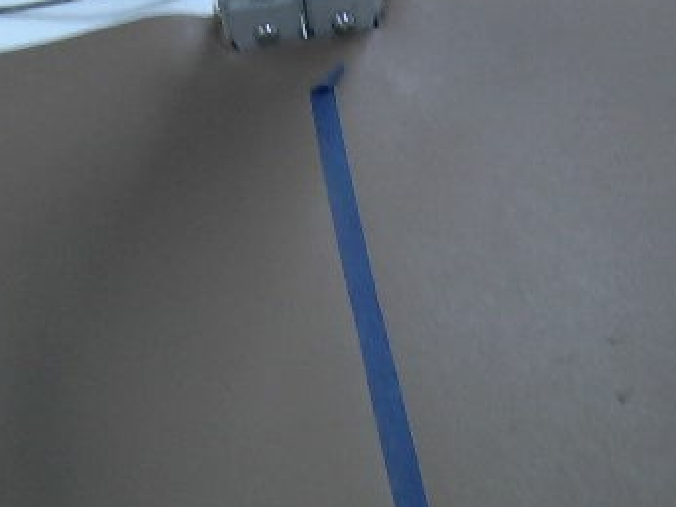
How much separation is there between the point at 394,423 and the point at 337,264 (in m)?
0.07

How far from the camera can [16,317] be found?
1.042 ft

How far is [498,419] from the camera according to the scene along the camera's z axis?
0.28m

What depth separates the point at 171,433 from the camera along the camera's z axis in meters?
0.29

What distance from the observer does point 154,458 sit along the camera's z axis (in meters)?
0.28

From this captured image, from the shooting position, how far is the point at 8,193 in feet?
1.15

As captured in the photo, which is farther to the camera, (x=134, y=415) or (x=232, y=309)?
(x=232, y=309)

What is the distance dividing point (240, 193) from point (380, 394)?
0.10m

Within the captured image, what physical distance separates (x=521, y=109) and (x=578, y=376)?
12.1 centimetres

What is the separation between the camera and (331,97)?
372 mm

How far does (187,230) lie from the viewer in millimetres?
336

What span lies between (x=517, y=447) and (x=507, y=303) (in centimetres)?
5.3

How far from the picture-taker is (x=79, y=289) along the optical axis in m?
0.32

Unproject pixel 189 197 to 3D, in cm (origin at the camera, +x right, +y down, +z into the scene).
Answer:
(-5.6, -2.1, 34.6)

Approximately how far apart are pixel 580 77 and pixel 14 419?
0.25 metres

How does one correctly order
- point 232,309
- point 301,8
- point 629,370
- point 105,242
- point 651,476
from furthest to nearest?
point 301,8, point 105,242, point 232,309, point 629,370, point 651,476

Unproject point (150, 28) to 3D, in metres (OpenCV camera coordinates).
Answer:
(-0.082, -0.098, 0.402)

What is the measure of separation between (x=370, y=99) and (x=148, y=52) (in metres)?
0.10

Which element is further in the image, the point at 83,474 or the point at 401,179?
the point at 401,179

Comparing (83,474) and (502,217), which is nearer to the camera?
(83,474)

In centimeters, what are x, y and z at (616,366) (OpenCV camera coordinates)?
(9.1, 3.7, 29.3)

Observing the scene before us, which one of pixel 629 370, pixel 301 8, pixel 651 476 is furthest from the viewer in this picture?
pixel 301 8

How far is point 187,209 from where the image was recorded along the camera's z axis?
1.122 feet
